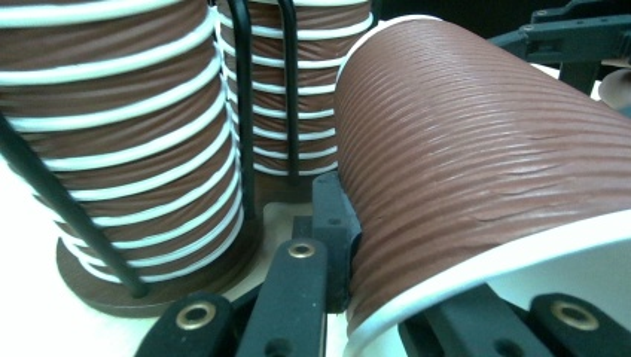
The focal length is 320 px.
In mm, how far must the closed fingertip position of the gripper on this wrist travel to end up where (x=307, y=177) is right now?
98

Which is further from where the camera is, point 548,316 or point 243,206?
point 243,206

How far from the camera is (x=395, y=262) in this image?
6.8 cm

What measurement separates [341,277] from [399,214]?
2.1 centimetres

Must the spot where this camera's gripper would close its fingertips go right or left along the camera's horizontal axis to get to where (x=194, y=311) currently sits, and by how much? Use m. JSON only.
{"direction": "left", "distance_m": 0.032}

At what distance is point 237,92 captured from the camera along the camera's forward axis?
13.6 centimetres

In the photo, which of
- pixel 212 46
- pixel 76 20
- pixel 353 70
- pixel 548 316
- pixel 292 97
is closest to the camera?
pixel 548 316

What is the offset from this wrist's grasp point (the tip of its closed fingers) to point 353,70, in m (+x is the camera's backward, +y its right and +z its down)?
(-0.029, 0.007, -0.055)

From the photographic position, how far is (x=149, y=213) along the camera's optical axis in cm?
12.3

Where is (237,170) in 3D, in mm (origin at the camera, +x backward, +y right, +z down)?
(-163, -39, -4)

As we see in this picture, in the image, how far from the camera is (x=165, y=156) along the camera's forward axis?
115 mm

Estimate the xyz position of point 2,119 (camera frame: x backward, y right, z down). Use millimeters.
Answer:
(-82, -80, -15)

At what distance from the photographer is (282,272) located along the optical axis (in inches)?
2.54

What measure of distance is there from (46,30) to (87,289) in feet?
0.399

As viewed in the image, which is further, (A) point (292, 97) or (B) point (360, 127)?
(A) point (292, 97)

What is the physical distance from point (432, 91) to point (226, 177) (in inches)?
3.87

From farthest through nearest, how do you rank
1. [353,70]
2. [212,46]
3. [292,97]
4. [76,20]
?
[292,97]
[353,70]
[212,46]
[76,20]

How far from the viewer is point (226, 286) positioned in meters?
0.165

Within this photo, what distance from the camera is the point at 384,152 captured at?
0.086 m

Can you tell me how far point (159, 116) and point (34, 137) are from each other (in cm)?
3.4

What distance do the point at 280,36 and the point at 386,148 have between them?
0.309ft

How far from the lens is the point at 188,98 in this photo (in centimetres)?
11.2

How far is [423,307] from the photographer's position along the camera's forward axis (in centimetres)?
6.0

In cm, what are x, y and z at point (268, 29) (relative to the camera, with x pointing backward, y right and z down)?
(-15.1, -2.2, -7.0)

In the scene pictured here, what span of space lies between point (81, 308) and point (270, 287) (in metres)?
0.146

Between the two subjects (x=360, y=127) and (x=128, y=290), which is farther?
(x=128, y=290)

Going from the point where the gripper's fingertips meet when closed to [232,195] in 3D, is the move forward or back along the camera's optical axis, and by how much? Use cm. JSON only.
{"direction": "forward", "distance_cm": 4.6}
